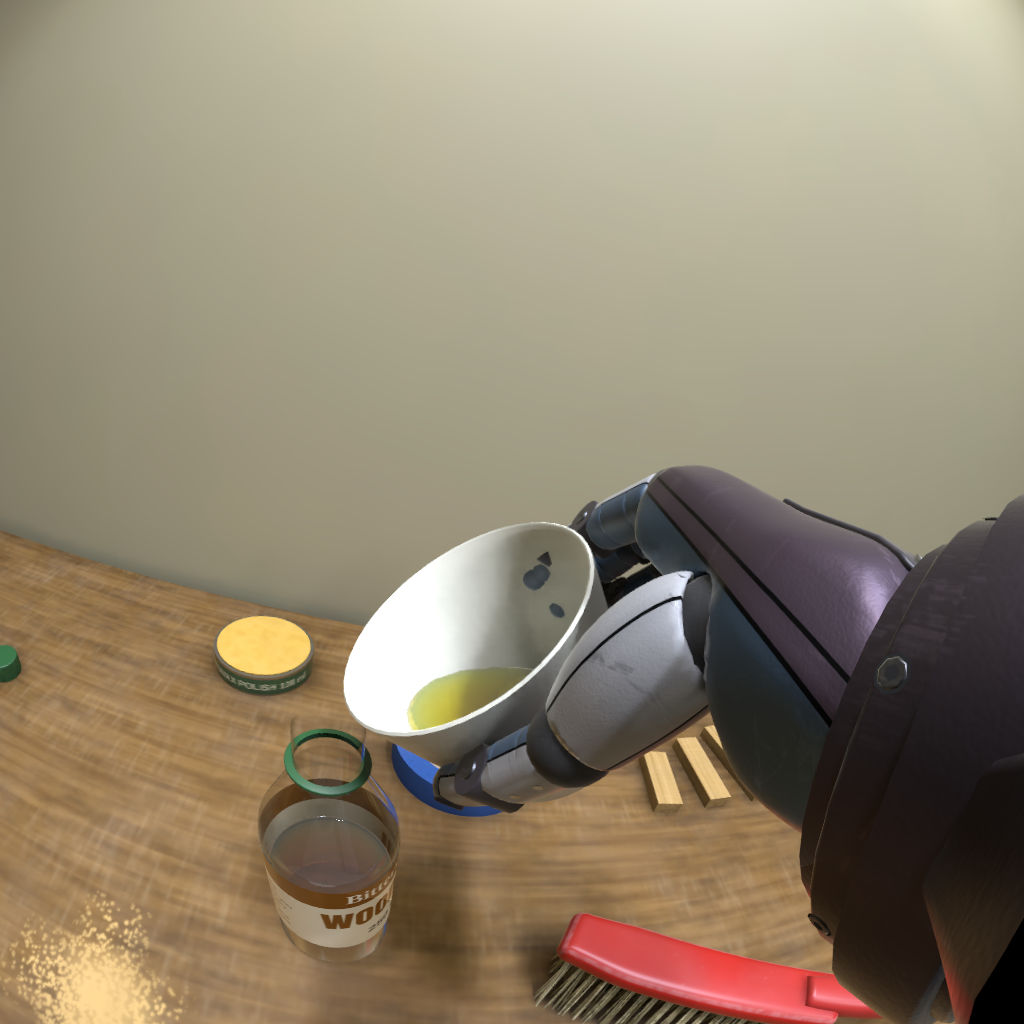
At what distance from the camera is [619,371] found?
44.3cm

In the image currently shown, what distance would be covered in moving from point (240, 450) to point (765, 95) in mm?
649

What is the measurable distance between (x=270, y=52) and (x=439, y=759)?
0.572 m

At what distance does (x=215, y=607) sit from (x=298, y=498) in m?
0.145

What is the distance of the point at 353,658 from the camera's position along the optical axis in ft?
0.501

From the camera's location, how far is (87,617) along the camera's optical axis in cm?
35.3

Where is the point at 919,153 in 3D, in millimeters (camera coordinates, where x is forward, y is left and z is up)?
(366, -513, 452)

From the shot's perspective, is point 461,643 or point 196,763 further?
point 196,763

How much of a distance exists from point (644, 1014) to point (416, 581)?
0.255 m

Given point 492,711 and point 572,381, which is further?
point 572,381

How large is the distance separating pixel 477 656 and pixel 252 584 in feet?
1.297

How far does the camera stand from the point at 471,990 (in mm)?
181

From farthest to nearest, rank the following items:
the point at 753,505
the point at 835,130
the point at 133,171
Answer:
the point at 835,130
the point at 133,171
the point at 753,505

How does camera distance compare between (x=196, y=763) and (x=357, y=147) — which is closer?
(x=196, y=763)

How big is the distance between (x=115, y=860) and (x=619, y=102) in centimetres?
69.3

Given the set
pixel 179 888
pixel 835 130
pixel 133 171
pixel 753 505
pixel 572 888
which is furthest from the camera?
pixel 835 130

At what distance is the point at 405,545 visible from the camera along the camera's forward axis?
0.482m

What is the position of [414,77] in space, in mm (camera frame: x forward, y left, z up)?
(327, 88, 390)

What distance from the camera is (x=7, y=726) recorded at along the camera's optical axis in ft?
0.691

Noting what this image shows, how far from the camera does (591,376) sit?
442 millimetres

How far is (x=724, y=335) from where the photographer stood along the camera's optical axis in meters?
0.438

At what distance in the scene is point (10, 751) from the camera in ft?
0.643

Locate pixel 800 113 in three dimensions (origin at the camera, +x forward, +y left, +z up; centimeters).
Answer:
(35.4, -30.9, 42.6)
